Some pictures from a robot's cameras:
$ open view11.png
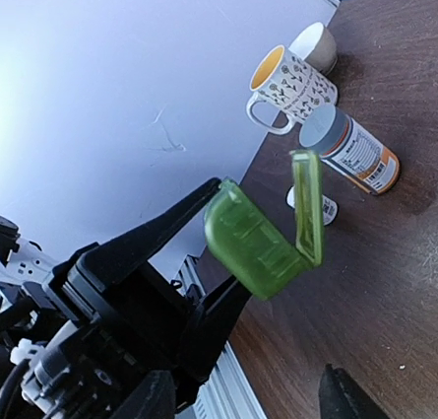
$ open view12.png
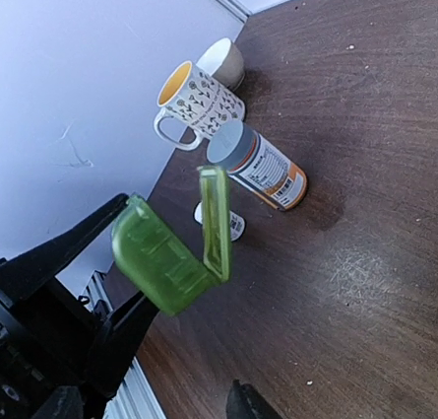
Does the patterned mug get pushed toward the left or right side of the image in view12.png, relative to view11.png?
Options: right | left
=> left
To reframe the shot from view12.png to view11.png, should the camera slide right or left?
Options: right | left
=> left
